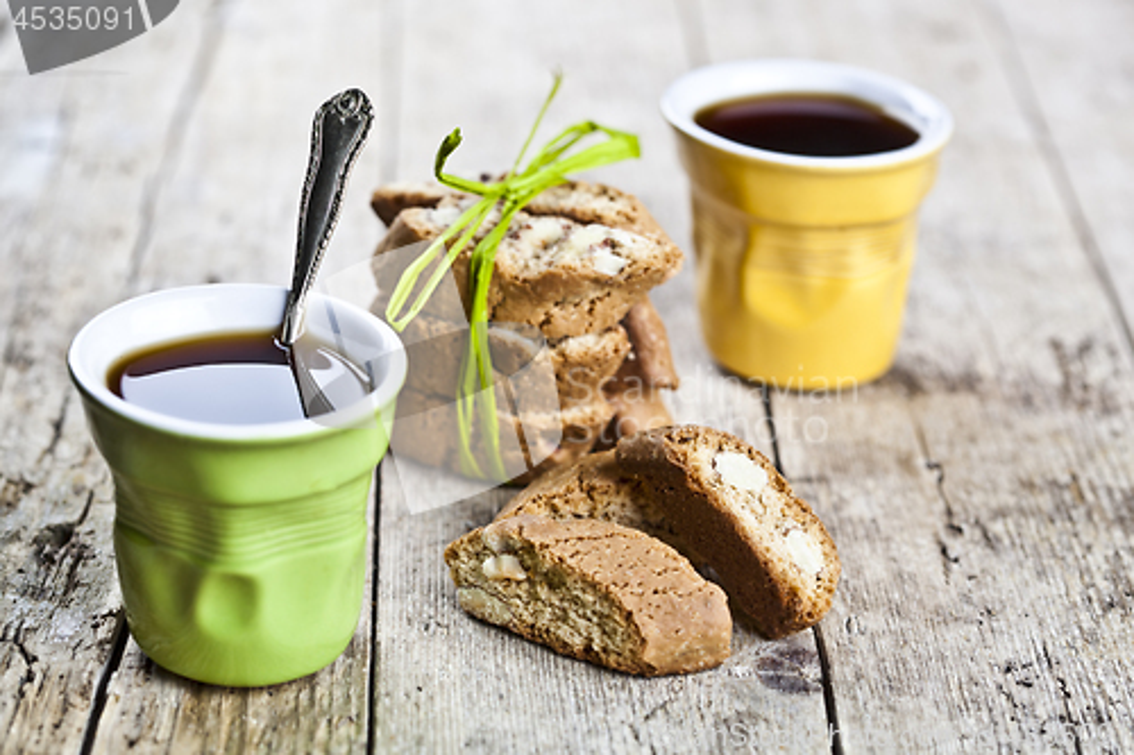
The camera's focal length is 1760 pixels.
From the viewpoint of this photo, the green ceramic cup near (237, 495) is 33.7 centimeters away.
The metal spoon near (323, 221) lies at roughly 36.9 centimeters from the camera.
The distance of the metal spoon near (323, 221) from the surface at (425, 259) is about 4.6 centimeters.
